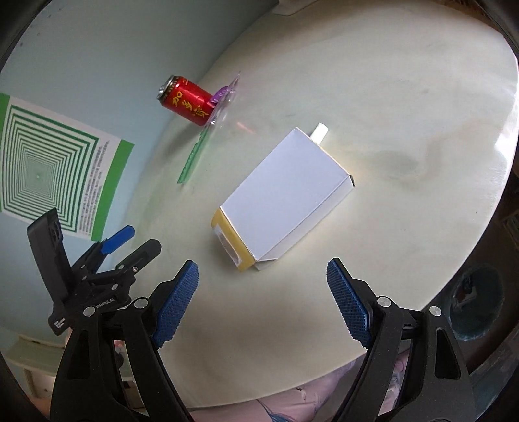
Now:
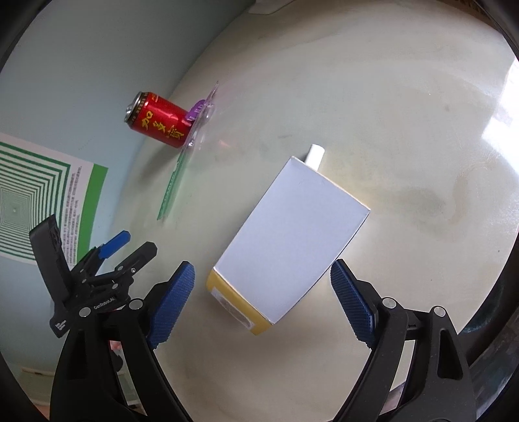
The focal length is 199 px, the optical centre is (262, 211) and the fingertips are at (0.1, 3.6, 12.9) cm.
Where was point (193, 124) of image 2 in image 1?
[217, 106]
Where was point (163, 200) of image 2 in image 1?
[184, 167]
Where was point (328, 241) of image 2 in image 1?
[310, 192]
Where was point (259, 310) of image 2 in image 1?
[247, 246]
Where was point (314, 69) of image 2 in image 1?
[319, 63]
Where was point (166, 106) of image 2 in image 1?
[194, 89]
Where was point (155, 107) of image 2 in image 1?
[185, 89]
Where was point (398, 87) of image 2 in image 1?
[386, 76]
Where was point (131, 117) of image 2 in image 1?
[163, 96]
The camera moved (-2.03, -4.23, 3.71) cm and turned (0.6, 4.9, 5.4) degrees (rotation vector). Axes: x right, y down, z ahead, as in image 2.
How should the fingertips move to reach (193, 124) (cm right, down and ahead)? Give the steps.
Same point in image 1: (217, 106)
Lens distortion: too large to triangulate
Depth by eye: about 26.2 cm
Right of the camera: about -10.1 cm
Down from the camera: about -12.8 cm
Offset = (right, down, depth) - fingertips = (-10.1, -12.8, 26.2) - (0.1, 3.6, 12.9) = (-10.2, -16.4, 13.3) cm
Between the fingers? no
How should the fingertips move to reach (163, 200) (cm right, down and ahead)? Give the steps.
Same point in image 1: (184, 167)
Lens distortion: too large to triangulate
Depth by eye: about 29.8 cm
Right of the camera: about -16.2 cm
Down from the camera: about -1.8 cm
Offset = (right, down, depth) - fingertips = (-16.2, -1.8, 29.8) - (0.1, 3.6, 12.9) = (-16.3, -5.4, 16.9) cm
Between the fingers? no
